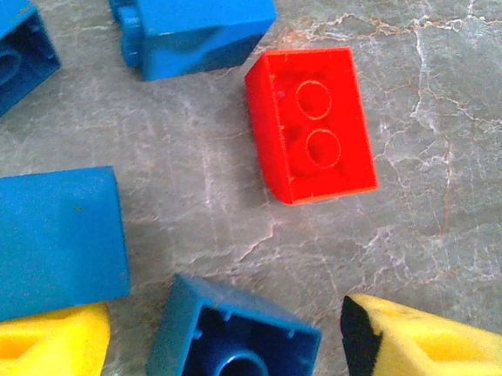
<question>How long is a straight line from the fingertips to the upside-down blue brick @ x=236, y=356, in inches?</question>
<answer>0.6 in</answer>
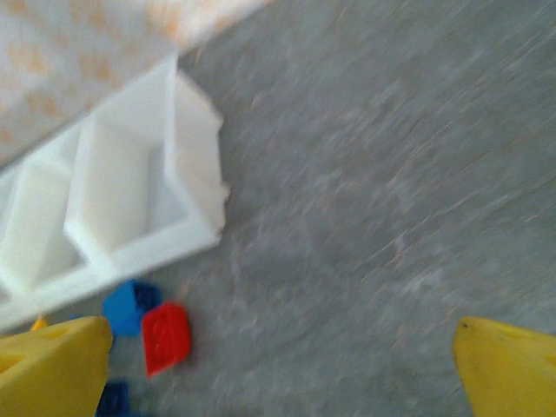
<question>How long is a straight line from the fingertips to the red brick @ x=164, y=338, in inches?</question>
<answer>8.4 in</answer>
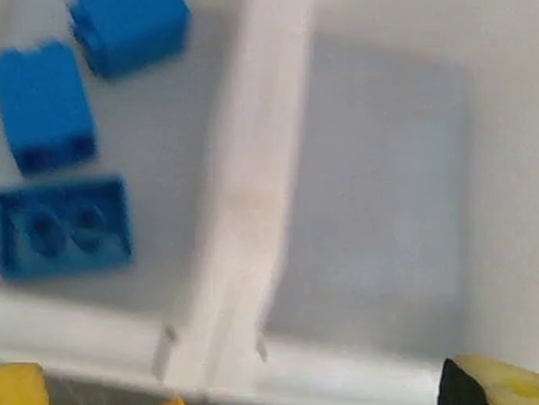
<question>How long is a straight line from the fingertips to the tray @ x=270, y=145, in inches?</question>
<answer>4.2 in</answer>
